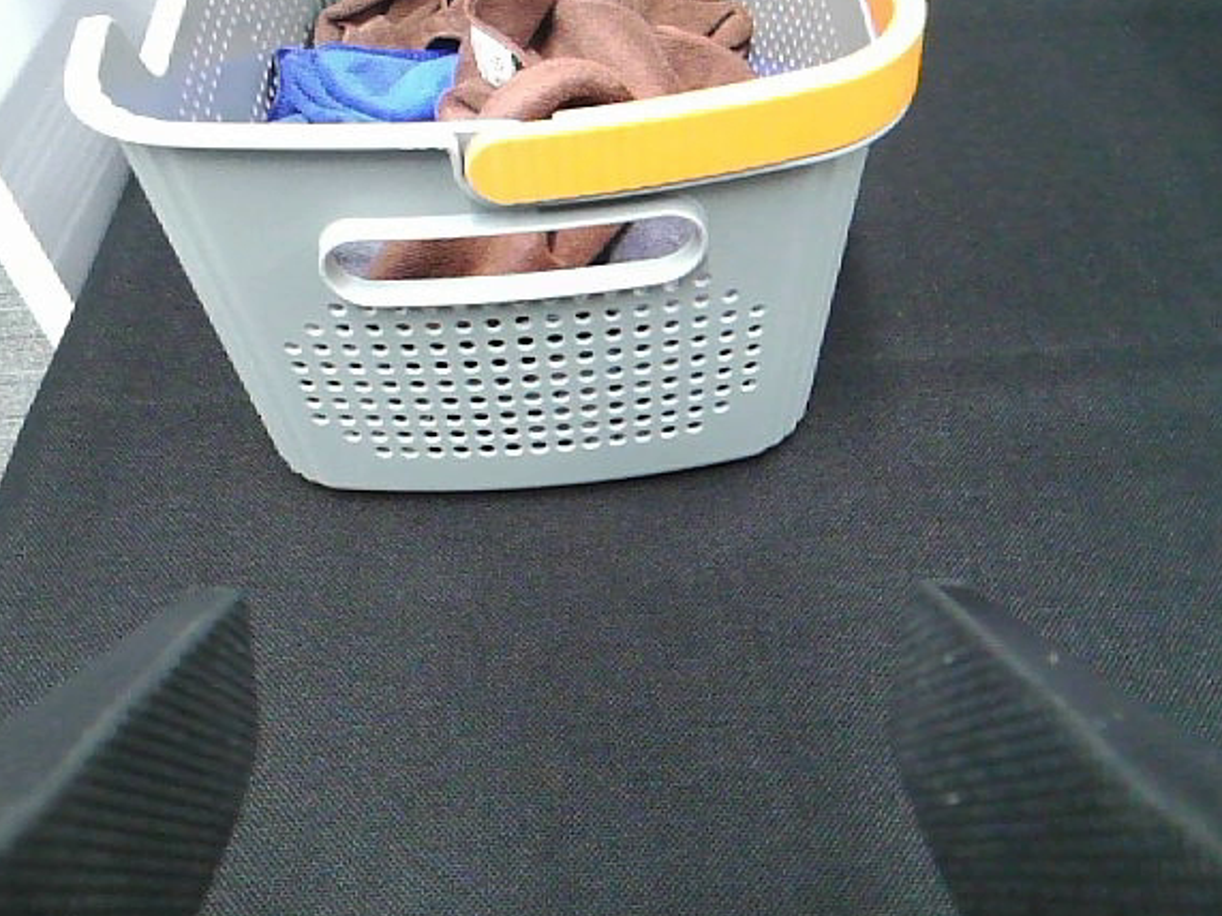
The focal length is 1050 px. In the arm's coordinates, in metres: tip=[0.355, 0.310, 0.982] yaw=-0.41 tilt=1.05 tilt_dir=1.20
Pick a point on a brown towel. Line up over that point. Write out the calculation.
Brown towel: pixel (533, 22)
Where the gripper would land: below the picture
Gap right in the picture ~ -0.024 m
Gap up in the picture ~ 0.379 m
Picture right, in the arm's axes = (cos(yaw), sin(yaw)) = (cos(-0.41), sin(-0.41)) = (0.917, -0.399)
Picture up, in the arm's axes = (-sin(yaw), cos(yaw)) = (0.399, 0.917)
Move = gap right * picture right + gap up * picture up = -0.024 * (0.917, -0.399) + 0.379 * (0.399, 0.917) = (0.129, 0.357) m
Goal = tip + move = (0.355, 0.310) + (0.129, 0.357) = (0.484, 0.667) m
Length of the move = sqrt(0.129**2 + 0.357**2) = 0.380 m
Lined up before the move (within 0.02 m)? 0.380 >= 0.02, so no
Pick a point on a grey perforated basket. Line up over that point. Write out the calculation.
Grey perforated basket: pixel (533, 377)
Where the gripper would land: below the picture
Gap right in the picture ~ -0.021 m
Gap up in the picture ~ 0.194 m
Picture right, in the arm's axes = (cos(yaw), sin(yaw)) = (cos(-0.41), sin(-0.41)) = (0.917, -0.399)
Picture up, in the arm's axes = (-sin(yaw), cos(yaw)) = (0.399, 0.917)
Move = gap right * picture right + gap up * picture up = -0.021 * (0.917, -0.399) + 0.194 * (0.399, 0.917) = (0.058, 0.186) m
Goal = tip + move = (0.355, 0.310) + (0.058, 0.186) = (0.413, 0.496) m
Length of the move = sqrt(0.058**2 + 0.186**2) = 0.195 m
Lined up before the move (within 0.02 m)? 0.195 >= 0.02, so no
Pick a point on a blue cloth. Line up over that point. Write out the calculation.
Blue cloth: pixel (354, 82)
Where the gripper would land: below the picture
Gap right in the picture ~ -0.112 m
Gap up in the picture ~ 0.380 m
Picture right, in the arm's axes = (cos(yaw), sin(yaw)) = (cos(-0.41), sin(-0.41)) = (0.917, -0.399)
Picture up, in the arm's axes = (-sin(yaw), cos(yaw)) = (0.399, 0.917)
Move = gap right * picture right + gap up * picture up = -0.112 * (0.917, -0.399) + 0.380 * (0.399, 0.917) = (0.049, 0.393) m
Goal = tip + move = (0.355, 0.310) + (0.049, 0.393) = (0.404, 0.703) m
Length of the move = sqrt(0.049**2 + 0.393**2) = 0.396 m
Lined up before the move (within 0.02 m)? 0.396 >= 0.02, so no
